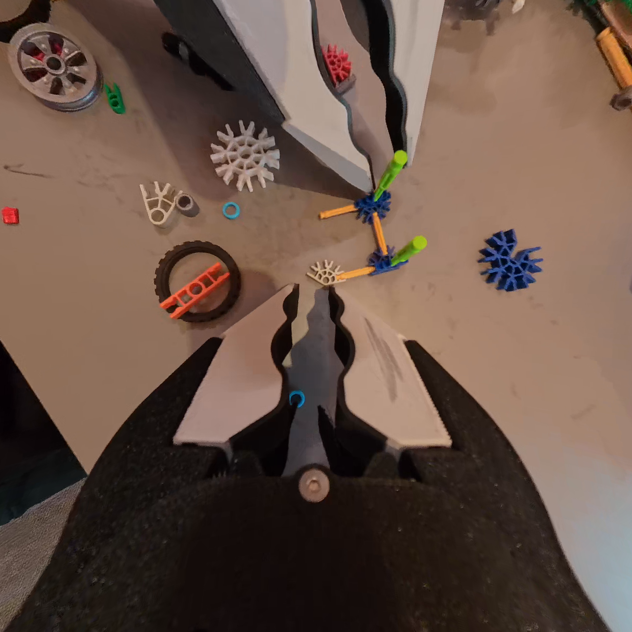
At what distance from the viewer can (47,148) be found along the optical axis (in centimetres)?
14.5

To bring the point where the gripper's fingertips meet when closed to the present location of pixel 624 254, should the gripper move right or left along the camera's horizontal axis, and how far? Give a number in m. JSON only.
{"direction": "right", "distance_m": 0.202}

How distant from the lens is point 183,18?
7.6 cm

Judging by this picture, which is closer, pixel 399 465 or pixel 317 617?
pixel 317 617

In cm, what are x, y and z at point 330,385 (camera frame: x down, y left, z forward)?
(4.1, -0.9, 15.5)

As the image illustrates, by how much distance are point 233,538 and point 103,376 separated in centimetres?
14.3

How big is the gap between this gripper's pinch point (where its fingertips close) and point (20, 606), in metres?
1.350

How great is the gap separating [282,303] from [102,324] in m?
0.107

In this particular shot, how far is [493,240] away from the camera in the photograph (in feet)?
0.530

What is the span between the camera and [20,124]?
0.144 metres

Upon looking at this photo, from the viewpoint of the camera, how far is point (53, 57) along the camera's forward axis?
138 mm

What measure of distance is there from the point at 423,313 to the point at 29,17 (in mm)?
270

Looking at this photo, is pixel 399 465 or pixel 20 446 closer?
pixel 399 465

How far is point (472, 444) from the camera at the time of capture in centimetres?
6.3

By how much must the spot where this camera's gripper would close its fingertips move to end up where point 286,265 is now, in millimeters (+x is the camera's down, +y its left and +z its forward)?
(-15, 18, 3)

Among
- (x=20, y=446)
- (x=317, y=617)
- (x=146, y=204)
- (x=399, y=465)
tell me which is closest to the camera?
(x=317, y=617)

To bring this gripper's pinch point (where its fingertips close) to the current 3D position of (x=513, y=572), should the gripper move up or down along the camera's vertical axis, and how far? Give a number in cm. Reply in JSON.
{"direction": "down", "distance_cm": 5.5}

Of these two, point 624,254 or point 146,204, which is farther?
point 624,254

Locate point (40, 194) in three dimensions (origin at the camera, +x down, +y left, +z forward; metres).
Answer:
(-0.066, 0.149, 0.144)

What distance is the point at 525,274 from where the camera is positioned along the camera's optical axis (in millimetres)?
161

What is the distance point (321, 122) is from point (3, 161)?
0.174m

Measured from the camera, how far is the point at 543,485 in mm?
164

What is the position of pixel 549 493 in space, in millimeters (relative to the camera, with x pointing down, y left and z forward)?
(110, -145, 164)

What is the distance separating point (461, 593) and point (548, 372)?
179mm

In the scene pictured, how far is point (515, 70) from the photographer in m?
0.171

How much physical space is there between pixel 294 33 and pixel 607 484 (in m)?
0.287

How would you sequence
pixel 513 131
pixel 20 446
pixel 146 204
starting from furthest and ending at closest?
pixel 20 446 → pixel 513 131 → pixel 146 204
